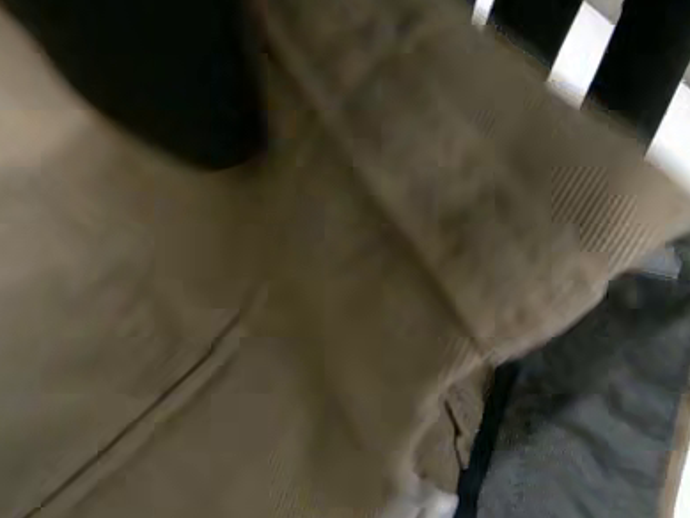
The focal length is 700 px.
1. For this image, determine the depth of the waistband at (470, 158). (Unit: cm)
9.2 centimeters
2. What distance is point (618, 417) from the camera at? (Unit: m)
0.118 meters
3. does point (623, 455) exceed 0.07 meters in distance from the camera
yes
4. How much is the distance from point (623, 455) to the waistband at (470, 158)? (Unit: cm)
5.9 centimeters
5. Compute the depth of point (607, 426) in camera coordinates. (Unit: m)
0.118 meters
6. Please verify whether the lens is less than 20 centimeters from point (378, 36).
yes
